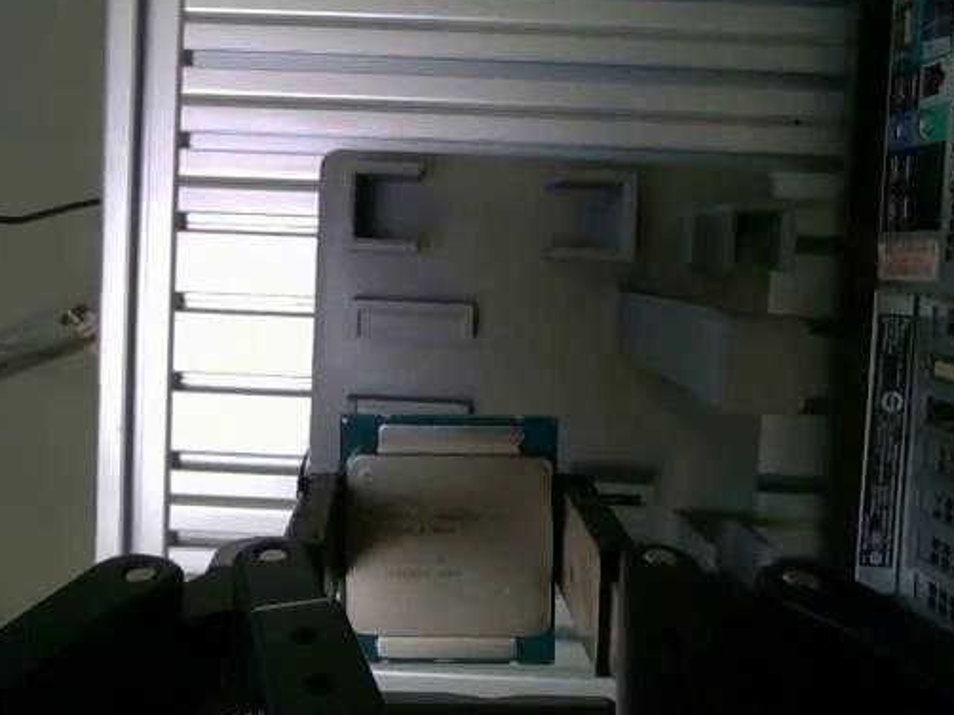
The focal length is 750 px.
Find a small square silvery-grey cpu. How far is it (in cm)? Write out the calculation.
Location: (449, 533)
Endpoints: (447, 638), (450, 458)
Apparent span = √((450 - 447)² + (638 - 458)²) = 180 px
Actual span ≈ 3.8 cm
Depth = focal length · actual span / apparent span = 750 · 3.8 / 180 = 15.8 cm
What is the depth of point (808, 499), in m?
0.37
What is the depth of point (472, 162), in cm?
35.8
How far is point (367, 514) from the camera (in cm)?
15.6
